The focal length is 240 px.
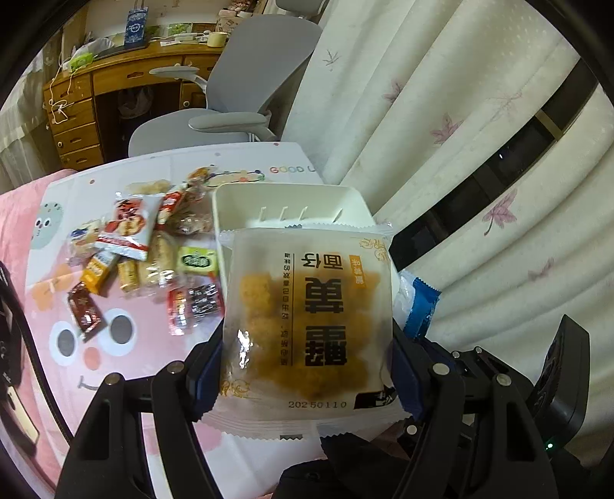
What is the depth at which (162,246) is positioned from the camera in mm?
289

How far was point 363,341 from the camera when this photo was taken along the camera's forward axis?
0.09 m

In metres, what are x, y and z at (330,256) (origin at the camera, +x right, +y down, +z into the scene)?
(0.011, -0.002, 0.104)

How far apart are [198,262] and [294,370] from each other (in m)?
0.28

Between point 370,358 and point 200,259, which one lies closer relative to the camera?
point 370,358

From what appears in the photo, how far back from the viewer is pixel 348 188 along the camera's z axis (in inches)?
15.93

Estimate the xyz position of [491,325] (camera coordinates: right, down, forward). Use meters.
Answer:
(0.266, 0.093, 0.252)

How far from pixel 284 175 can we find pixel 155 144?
23.31 inches

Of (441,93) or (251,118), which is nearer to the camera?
(441,93)

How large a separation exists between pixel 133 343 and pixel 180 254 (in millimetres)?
148

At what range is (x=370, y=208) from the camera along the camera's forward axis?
43.9cm

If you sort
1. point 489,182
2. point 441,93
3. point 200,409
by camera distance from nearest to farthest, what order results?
point 200,409 → point 441,93 → point 489,182

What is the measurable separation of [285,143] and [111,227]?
0.46 m

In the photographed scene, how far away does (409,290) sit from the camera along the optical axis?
169 mm

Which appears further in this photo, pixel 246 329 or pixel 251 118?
pixel 251 118

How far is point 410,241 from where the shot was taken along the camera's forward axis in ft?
1.86

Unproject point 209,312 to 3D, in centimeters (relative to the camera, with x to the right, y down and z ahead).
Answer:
(-13.1, 7.0, 29.6)

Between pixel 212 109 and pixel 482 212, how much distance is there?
43.24 inches

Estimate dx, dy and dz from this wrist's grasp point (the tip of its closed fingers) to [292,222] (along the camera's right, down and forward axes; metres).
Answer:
(-0.024, -0.104, 0.296)

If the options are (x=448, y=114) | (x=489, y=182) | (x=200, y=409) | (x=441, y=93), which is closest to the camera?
(x=200, y=409)

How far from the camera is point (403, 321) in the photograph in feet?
0.55

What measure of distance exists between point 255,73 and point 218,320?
77.7 cm

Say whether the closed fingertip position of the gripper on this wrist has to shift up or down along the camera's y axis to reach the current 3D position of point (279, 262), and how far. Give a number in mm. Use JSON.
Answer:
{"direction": "up", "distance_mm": 34}

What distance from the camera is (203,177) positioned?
396 millimetres

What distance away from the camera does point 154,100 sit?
1028 millimetres

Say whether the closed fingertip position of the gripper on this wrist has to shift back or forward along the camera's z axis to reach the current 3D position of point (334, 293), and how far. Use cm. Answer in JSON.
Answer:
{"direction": "back", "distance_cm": 3.3}

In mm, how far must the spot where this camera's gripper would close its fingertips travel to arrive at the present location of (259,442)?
242
